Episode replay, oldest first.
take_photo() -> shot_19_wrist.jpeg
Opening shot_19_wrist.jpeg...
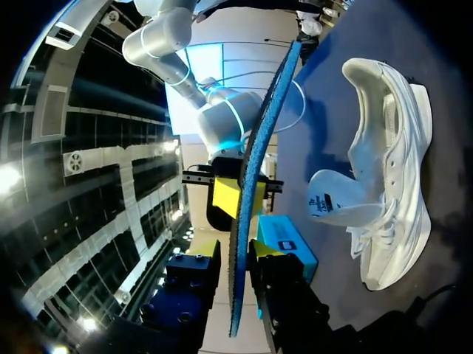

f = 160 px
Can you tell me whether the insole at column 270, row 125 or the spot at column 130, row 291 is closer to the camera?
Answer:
The insole at column 270, row 125
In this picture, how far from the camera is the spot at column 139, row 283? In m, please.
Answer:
About 3.89m
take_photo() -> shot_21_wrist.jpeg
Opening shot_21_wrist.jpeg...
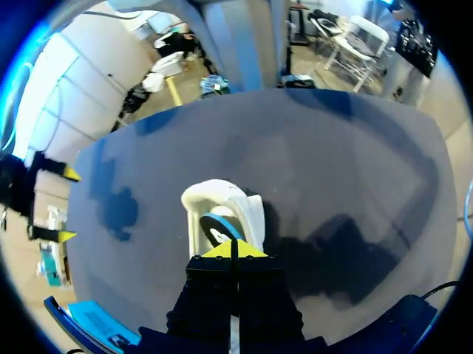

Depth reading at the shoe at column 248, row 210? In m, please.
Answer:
About 0.15m
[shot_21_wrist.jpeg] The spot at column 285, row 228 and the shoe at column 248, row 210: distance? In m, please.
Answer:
About 0.10m
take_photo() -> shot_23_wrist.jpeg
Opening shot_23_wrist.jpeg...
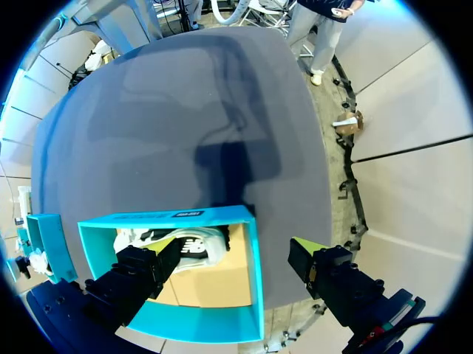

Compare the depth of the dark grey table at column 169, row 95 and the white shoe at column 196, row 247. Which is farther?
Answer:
The dark grey table
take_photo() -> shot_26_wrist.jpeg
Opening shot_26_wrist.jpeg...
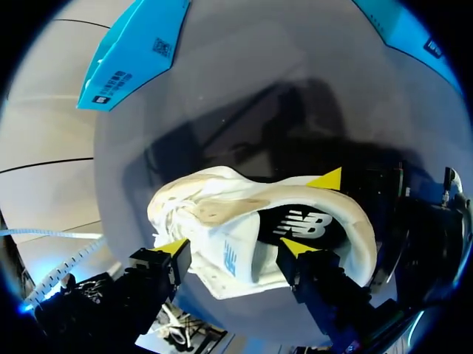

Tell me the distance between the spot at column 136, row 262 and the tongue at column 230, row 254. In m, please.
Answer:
About 0.06m
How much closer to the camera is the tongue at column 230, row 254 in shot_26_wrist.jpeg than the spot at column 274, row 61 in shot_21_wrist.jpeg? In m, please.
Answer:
0.40m
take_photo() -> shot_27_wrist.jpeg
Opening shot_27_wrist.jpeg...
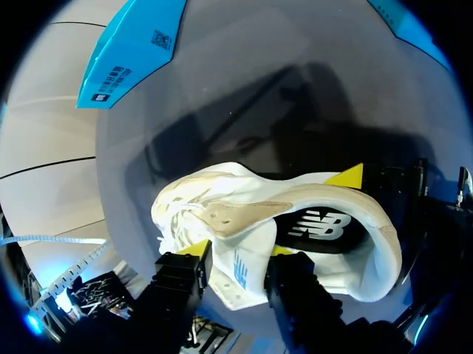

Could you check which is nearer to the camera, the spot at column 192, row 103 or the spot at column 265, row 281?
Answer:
The spot at column 265, row 281
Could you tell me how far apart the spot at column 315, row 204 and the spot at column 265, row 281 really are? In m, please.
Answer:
About 0.06m
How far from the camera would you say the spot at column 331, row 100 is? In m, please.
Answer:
About 0.13m
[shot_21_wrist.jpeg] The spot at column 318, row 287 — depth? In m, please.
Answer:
About 0.18m
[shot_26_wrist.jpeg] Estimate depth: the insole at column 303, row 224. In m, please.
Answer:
About 0.14m
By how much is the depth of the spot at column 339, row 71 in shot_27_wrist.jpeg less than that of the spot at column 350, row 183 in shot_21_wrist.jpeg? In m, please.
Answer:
0.09m
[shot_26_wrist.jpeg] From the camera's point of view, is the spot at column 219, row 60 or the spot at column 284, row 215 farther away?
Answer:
The spot at column 219, row 60
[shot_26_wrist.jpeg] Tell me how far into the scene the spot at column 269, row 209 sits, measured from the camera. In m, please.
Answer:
About 0.16m
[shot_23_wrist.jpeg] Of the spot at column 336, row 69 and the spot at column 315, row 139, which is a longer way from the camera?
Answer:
The spot at column 336, row 69
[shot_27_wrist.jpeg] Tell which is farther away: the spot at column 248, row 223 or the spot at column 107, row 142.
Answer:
The spot at column 107, row 142
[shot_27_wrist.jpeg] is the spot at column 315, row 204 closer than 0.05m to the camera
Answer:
No
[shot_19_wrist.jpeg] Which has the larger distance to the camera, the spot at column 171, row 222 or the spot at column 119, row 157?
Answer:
The spot at column 171, row 222
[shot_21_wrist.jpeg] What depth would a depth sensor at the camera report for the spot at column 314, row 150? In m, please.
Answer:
About 0.24m
